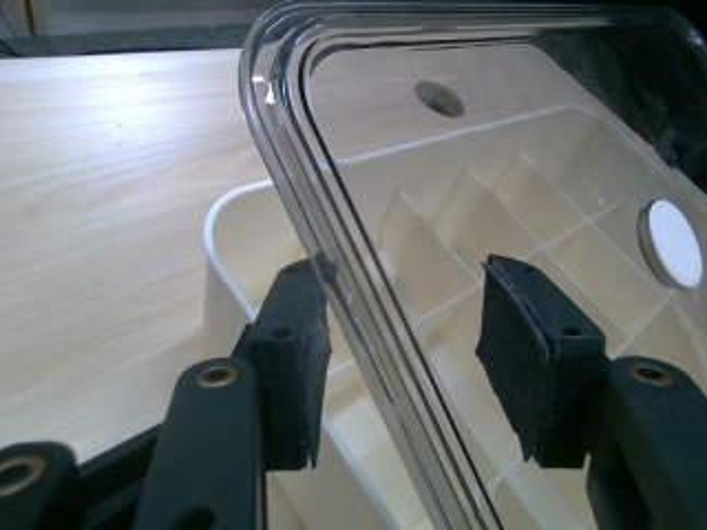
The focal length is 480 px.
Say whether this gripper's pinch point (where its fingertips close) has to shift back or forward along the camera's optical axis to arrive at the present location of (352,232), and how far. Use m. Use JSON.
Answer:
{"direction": "back", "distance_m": 0.018}

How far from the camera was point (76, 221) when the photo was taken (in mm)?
229

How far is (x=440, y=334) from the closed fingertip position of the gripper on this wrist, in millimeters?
144

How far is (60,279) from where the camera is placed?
0.687 ft

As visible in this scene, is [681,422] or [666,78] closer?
[681,422]

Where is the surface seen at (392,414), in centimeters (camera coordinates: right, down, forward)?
(0.8, 3.0, 9.6)

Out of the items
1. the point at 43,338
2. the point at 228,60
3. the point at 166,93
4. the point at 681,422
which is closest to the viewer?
the point at 681,422

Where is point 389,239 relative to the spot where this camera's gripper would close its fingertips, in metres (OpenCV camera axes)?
(0.008, -0.021, 0.135)

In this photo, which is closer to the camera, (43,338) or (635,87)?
(43,338)

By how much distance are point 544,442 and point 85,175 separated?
0.820 feet

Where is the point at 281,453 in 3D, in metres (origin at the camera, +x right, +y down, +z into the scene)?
(-0.011, 0.030, 0.077)

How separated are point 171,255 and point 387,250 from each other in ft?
0.355

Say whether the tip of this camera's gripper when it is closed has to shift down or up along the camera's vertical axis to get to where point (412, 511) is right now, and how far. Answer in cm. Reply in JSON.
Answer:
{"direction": "down", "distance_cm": 9.7}

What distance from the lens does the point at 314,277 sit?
97mm

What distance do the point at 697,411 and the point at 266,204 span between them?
0.150 m

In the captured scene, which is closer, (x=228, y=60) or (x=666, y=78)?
(x=666, y=78)

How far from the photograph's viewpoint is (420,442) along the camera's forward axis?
0.094 metres

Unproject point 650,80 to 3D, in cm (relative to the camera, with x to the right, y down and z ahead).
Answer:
(17.0, -10.5, 26.9)

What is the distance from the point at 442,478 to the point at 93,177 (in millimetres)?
232

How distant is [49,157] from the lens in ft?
0.803

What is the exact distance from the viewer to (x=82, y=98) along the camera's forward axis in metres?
0.277

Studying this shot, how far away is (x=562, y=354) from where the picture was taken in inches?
2.75

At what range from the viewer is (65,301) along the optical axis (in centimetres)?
20.5

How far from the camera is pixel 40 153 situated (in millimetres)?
245

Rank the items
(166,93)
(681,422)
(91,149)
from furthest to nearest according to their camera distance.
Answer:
1. (166,93)
2. (91,149)
3. (681,422)

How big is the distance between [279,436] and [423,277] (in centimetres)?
17.7

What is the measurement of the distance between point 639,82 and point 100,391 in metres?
0.315
